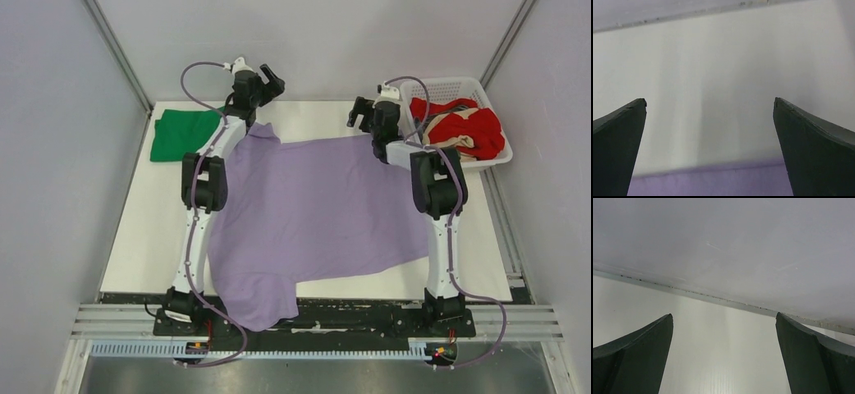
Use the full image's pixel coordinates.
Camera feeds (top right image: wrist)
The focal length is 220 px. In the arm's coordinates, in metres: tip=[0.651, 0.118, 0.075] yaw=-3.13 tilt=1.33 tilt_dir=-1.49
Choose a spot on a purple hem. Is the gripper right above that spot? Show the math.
Purple hem: at (709, 183)
Spot straight below the gripper: (724, 121)
Offset right in the picture ≈ -0.014 m
Offset up in the picture ≈ -0.051 m
Picture right, in the arm's axes = (cos(yaw), sin(yaw)) = (cos(-3.13), sin(-3.13)) = (-1.000, -0.012)
Picture up, in the arm's axes = (-sin(yaw), cos(yaw)) = (0.012, -1.000)
Move = offset right × picture right + offset up × picture up = -0.014 × (-1.000, -0.012) + (-0.051) × (0.012, -1.000) = (0.013, 0.051) m
New position = tip + move = (0.651, 0.118) + (0.013, 0.051) = (0.664, 0.169) m
Length of the move = √(0.013² + 0.051²) = 0.053 m
Lined up (within 0.02 m)? 0.053 ≥ 0.02, so no
